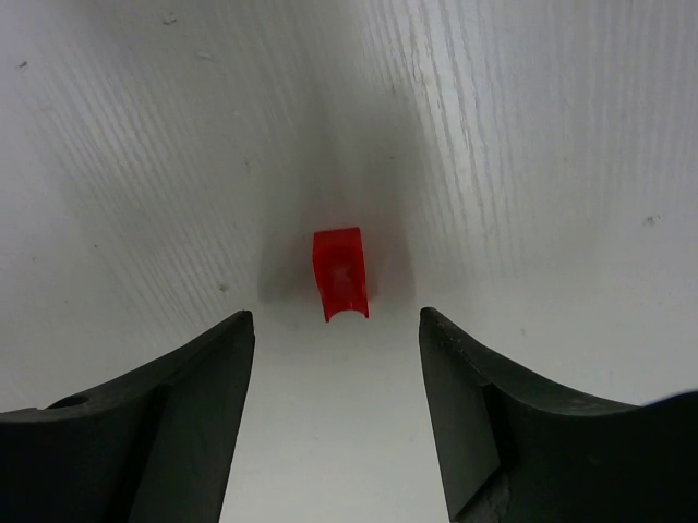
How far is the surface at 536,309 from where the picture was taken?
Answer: 0.169 m
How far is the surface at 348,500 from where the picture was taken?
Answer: 0.222 m
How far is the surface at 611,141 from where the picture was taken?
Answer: 0.138 m
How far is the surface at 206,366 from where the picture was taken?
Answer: 0.100 m
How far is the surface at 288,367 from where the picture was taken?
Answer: 0.178 m
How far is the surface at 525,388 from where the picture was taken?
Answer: 0.079 m
